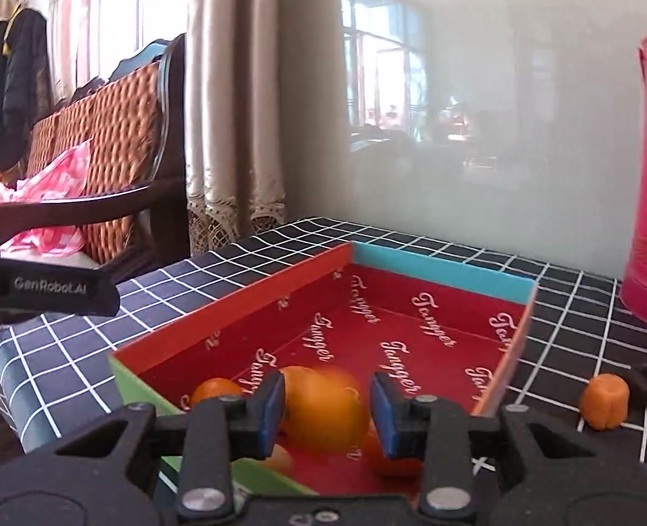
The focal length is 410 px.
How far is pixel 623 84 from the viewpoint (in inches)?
14.68

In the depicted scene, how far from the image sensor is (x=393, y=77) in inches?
22.97

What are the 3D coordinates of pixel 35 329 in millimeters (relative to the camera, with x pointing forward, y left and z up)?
(331, 282, -61)

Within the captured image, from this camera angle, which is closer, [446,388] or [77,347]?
[446,388]

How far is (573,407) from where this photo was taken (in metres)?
0.223

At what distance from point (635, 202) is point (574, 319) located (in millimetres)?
209

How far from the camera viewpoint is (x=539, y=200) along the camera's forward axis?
1.604ft

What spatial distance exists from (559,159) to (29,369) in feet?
2.011

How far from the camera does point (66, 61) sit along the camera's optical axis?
1.451m

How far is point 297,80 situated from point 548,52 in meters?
0.437

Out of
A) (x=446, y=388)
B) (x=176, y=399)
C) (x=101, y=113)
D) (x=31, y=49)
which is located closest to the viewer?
(x=176, y=399)

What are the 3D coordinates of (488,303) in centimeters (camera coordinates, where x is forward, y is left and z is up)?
(29.8, -12.6, -3.0)

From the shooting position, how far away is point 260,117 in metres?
0.659

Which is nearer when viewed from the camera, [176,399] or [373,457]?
[373,457]

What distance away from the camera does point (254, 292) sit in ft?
0.909

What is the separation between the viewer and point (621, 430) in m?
0.193

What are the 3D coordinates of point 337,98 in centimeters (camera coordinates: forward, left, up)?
(65.8, -2.3, 27.6)

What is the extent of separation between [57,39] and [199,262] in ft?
5.791

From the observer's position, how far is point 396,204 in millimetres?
635

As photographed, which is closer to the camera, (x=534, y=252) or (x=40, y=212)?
(x=534, y=252)

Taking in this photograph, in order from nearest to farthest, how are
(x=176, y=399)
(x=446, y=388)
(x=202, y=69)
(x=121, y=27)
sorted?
(x=176, y=399), (x=446, y=388), (x=202, y=69), (x=121, y=27)

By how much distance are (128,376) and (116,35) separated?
5.408 feet

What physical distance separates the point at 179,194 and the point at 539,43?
0.670 metres
